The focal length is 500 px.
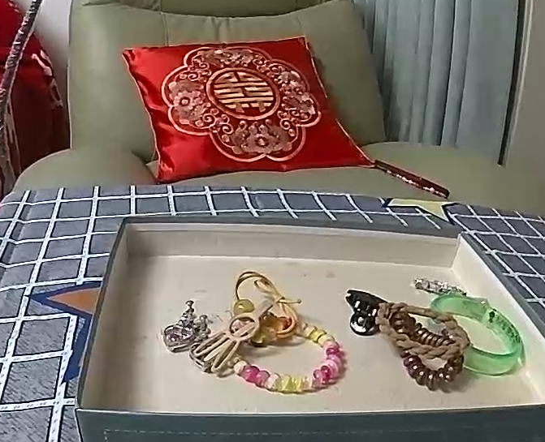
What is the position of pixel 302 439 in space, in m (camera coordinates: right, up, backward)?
(0.016, -0.100, -0.217)

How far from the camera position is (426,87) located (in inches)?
50.15

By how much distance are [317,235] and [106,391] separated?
0.221m

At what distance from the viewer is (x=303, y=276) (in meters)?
0.387

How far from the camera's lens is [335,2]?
50.85 inches

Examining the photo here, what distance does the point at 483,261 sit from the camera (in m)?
0.393

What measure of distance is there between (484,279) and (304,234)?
0.154 m

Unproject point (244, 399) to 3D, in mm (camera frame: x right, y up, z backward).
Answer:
(-14, -96, -257)

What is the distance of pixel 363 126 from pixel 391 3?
0.457m

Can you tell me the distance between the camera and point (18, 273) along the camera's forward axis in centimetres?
36.5

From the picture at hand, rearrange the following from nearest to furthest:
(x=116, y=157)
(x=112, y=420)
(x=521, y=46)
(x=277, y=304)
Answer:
(x=112, y=420) < (x=277, y=304) < (x=116, y=157) < (x=521, y=46)

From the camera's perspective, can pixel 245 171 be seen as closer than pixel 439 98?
Yes

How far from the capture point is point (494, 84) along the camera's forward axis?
110.3 centimetres

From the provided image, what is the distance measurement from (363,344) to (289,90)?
0.800 metres

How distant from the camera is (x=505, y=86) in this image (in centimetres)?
110.0

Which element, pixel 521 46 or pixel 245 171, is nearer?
pixel 245 171

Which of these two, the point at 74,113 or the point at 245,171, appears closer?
the point at 245,171

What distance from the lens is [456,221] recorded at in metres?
0.553

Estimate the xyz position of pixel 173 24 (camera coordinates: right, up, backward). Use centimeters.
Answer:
(-21.2, 49.0, -114.7)

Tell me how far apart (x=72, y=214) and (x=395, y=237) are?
30.8cm

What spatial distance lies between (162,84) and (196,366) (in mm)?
822

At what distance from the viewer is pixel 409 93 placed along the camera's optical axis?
135.0 cm

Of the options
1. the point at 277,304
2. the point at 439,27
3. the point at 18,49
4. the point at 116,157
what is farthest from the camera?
the point at 439,27
